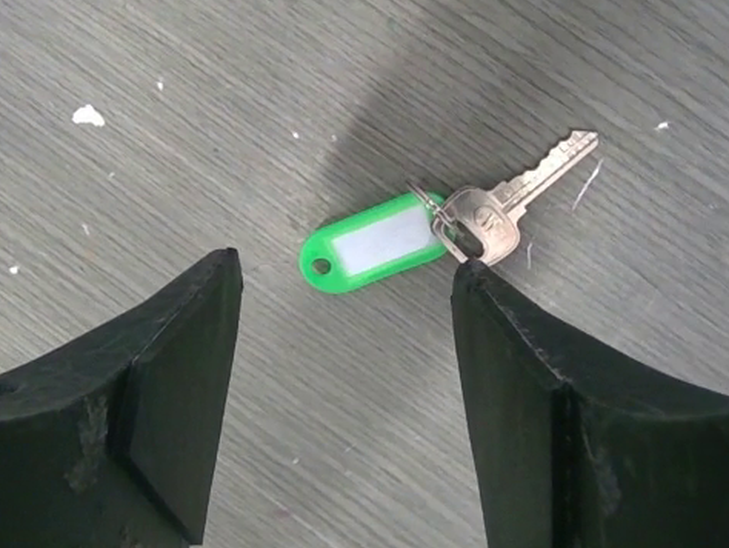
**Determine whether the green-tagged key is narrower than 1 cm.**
no

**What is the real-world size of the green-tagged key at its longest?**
Maybe 4.1 cm.

